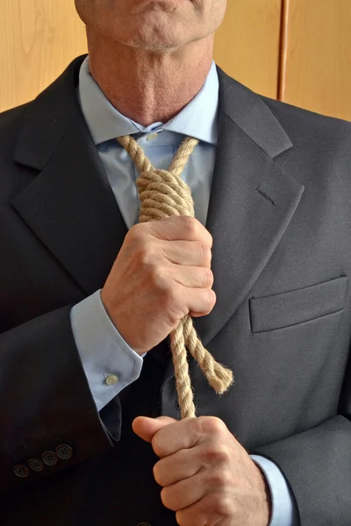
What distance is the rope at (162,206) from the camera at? approx. 1.28m
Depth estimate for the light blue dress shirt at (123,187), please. approx. 1.38m
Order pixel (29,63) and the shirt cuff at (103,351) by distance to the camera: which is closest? the shirt cuff at (103,351)
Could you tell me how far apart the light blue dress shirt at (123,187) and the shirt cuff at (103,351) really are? approx. 0.19m
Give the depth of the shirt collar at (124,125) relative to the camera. approx. 1.38m
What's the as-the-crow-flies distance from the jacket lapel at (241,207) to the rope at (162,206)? approx. 0.10m
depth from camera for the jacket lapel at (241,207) approx. 1.35m
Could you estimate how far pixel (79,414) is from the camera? approx. 1.28m
